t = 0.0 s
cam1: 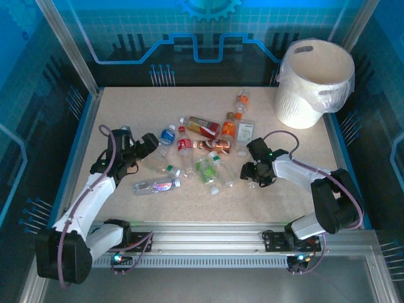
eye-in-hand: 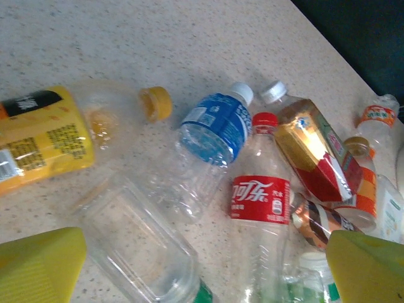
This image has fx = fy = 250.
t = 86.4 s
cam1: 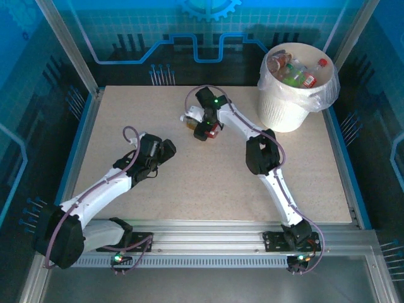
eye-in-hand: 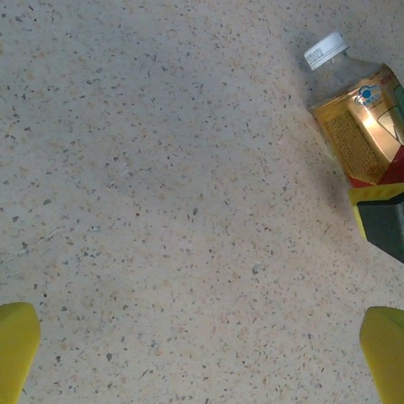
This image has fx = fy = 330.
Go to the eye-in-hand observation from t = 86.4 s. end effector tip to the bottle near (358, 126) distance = 8.7 inches.
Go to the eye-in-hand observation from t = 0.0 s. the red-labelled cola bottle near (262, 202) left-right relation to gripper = Right.
